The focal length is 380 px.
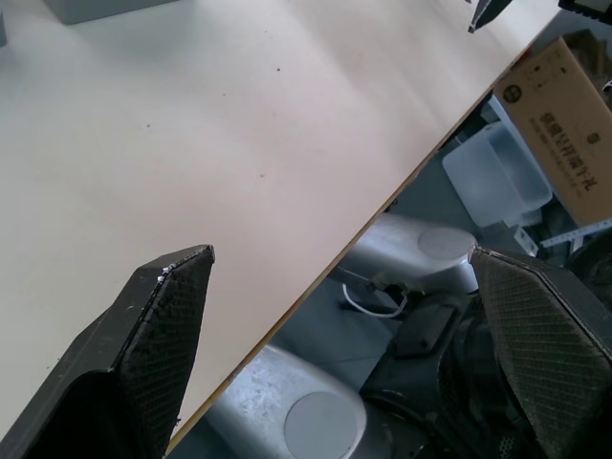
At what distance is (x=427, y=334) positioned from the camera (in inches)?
12.47

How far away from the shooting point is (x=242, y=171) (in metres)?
0.185

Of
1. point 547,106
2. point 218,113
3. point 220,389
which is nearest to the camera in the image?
point 220,389

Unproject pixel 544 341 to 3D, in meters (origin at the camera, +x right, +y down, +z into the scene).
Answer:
(0.045, 0.021, 0.070)

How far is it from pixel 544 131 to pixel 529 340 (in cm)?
103.8

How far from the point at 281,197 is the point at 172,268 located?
11.8cm

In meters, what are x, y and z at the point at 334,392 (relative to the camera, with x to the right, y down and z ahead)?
(0.022, 0.132, 0.301)

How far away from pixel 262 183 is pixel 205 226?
0.038 m

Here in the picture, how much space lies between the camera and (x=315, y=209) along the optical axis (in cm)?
19.7

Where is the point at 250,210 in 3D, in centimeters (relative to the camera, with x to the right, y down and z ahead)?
(-2.7, -0.8, 17.9)

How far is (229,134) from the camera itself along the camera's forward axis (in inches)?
7.43

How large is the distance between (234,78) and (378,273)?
0.299 m

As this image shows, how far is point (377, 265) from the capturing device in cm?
44.0

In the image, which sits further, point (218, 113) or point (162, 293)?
point (218, 113)

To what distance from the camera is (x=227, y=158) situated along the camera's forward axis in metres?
0.183

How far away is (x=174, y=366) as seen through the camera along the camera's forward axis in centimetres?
7.4

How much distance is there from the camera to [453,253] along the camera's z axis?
0.395 m

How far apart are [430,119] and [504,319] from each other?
0.719 feet

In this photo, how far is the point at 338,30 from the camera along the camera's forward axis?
26.2 centimetres

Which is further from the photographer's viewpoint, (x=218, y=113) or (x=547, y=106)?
(x=547, y=106)

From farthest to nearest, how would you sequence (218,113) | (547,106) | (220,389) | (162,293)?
(547,106)
(218,113)
(220,389)
(162,293)

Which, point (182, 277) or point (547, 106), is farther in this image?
point (547, 106)
